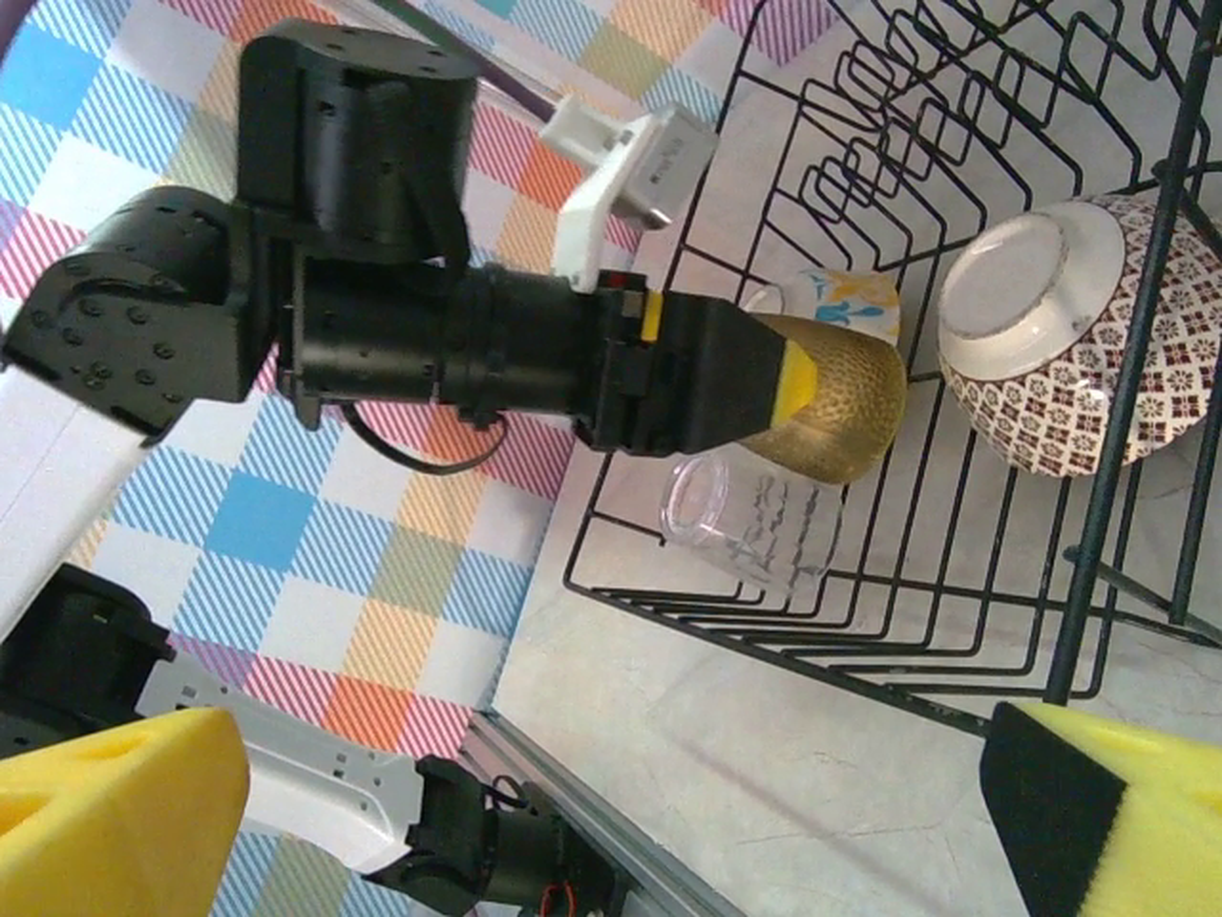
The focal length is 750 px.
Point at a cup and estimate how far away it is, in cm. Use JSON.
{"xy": [745, 514], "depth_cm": 39.4}
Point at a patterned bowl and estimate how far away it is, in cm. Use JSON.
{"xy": [1037, 297], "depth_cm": 26.4}
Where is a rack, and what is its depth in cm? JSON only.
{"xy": [951, 115], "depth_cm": 43.4}
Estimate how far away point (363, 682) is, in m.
0.827
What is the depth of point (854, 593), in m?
0.400
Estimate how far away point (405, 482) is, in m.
0.859
